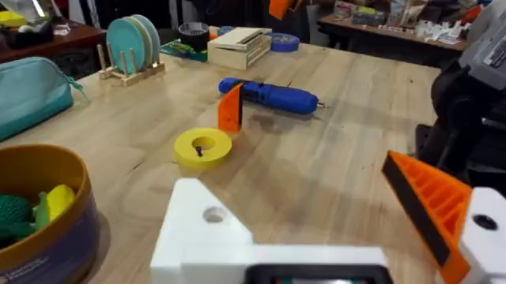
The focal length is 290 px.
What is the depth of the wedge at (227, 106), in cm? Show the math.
True size ≈ 4.2 cm
Endpoints: (217, 106), (242, 108)
Size in pixels = sqrt((242 - 217)^2 + (108 - 106)^2) = 25 px
Distance from the camera = focal length * true size / size in pixels = 290 * 4.2 / 25 = 48.7 cm
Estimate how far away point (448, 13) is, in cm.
162.5
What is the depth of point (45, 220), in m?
0.253
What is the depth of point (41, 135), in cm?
47.1
